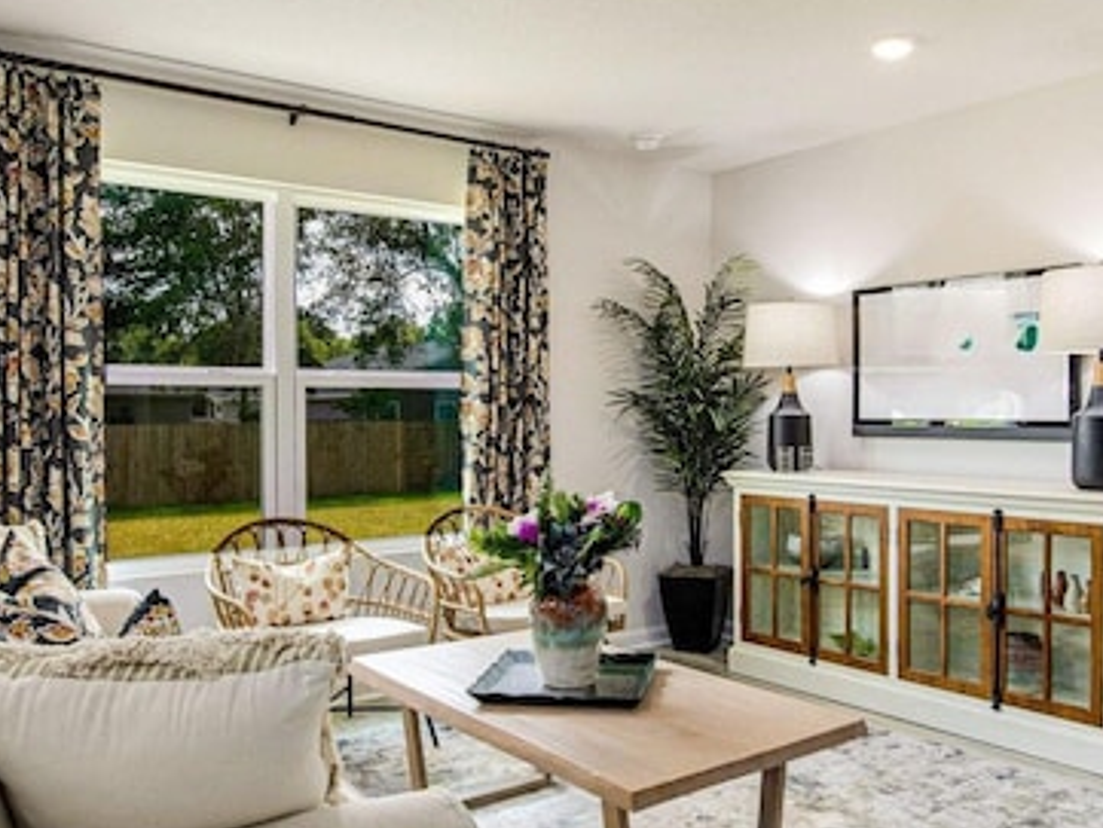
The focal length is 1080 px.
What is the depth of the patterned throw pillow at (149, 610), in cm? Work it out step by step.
Edges: (118, 629), (180, 629)
True size ≈ 13.7 cm
Size in the image = 180 − 118 = 62 px
Distance = focal length × true size / size in the image = 1080 × 13.7 / 62 = 238.6 cm
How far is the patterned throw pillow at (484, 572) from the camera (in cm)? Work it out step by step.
Edges: (434, 551), (523, 600)
True size ≈ 41.8 cm
Size in the image = √((523 − 434)² + (600 − 551)²) = 102 px
Distance = focal length × true size / size in the image = 1080 × 41.8 / 102 = 442.6 cm
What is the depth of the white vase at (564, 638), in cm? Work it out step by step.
Edges: (578, 590), (577, 690)
True size ≈ 25.6 cm
Size in the image = √((578 − 577)² + (690 − 590)²) = 100 px
Distance = focal length × true size / size in the image = 1080 × 25.6 / 100 = 276.5 cm
